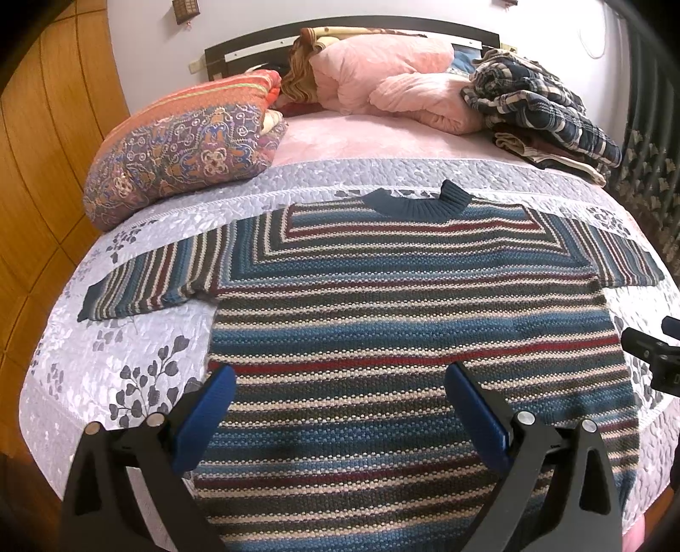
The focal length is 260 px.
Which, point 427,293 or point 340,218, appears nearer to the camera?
point 427,293

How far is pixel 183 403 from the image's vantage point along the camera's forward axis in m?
0.07

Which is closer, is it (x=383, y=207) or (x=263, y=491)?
(x=263, y=491)

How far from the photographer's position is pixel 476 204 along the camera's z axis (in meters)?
0.36

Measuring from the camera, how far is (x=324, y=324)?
0.26 m

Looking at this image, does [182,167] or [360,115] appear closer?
[182,167]

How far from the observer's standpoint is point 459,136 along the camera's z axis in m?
0.64

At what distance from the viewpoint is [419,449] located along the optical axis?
0.576ft

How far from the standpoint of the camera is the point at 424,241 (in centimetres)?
33.1

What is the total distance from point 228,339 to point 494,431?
256 mm

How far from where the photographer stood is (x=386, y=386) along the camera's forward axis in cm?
21.4

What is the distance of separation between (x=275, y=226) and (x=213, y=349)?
0.691 feet

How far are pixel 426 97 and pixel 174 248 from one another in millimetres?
791

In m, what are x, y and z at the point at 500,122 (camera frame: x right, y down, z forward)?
(0.487, -0.505, 0.553)

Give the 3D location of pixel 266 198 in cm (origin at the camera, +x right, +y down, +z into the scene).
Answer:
(-13.9, -17.4, 46.2)

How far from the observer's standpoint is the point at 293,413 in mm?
206

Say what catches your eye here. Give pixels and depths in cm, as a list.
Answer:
- quilt (140, 339): 27.7 cm
- striped sweater (407, 322): 25.7 cm

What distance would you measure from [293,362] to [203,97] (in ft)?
2.05
